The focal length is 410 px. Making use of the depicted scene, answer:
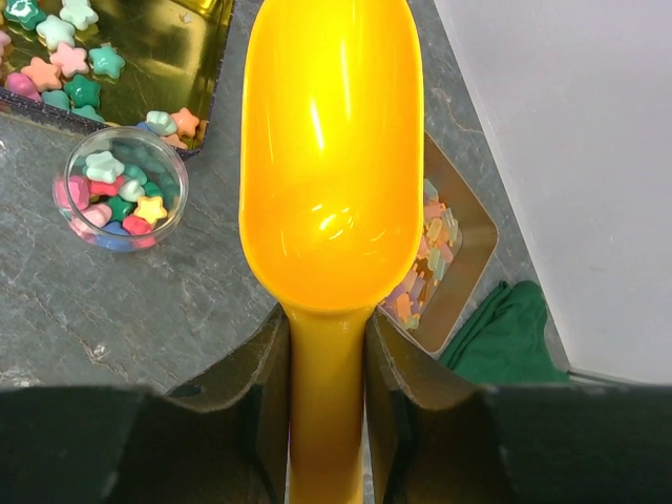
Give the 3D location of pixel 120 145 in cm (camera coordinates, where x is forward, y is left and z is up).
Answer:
(29.6, 15.5, 7.8)

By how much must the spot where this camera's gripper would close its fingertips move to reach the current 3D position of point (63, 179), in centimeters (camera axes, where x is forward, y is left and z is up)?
(9.0, 15.7, 6.4)

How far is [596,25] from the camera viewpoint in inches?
16.94

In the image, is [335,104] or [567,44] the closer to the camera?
[335,104]

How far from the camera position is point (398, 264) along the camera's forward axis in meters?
0.126

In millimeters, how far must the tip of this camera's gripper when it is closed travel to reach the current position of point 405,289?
337

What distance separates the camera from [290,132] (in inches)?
4.99

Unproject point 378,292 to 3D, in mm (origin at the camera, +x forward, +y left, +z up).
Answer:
(123, -13, -12)

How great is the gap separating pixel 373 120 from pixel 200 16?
32.0 cm

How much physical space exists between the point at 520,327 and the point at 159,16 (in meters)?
0.557

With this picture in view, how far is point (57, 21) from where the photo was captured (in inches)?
11.67

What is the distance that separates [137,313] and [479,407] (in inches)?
13.73

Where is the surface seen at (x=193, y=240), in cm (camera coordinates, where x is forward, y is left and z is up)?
(36.3, 12.4, 1.1)

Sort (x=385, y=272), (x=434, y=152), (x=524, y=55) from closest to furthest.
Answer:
(x=385, y=272) < (x=434, y=152) < (x=524, y=55)

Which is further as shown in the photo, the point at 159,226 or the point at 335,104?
the point at 159,226

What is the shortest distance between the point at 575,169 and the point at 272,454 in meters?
0.566

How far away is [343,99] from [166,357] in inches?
11.82

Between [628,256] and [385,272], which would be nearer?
[385,272]

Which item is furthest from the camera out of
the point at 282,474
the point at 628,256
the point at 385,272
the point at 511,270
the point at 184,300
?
the point at 511,270

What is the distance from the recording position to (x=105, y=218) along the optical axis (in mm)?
294

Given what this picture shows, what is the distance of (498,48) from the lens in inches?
20.24

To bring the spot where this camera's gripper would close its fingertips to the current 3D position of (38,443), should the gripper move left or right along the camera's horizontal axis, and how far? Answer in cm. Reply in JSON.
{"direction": "left", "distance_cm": 2.1}

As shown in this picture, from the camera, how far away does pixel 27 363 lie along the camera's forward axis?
0.298 metres

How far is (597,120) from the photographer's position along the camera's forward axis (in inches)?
18.73

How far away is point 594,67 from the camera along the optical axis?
1.480ft

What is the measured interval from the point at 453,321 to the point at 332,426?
359 millimetres

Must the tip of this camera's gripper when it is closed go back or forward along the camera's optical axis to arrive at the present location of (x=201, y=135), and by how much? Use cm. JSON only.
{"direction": "forward", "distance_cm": 18.1}
